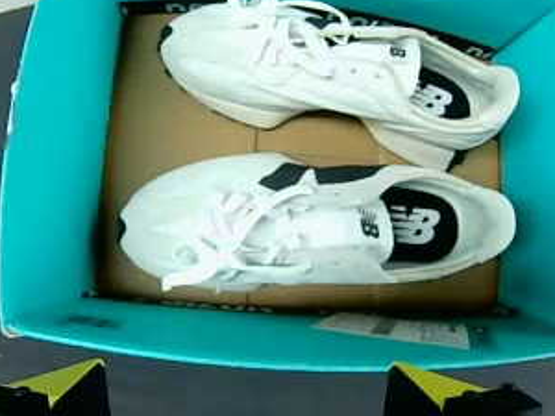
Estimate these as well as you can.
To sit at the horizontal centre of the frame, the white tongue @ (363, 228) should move left.
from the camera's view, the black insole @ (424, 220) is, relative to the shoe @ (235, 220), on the right.
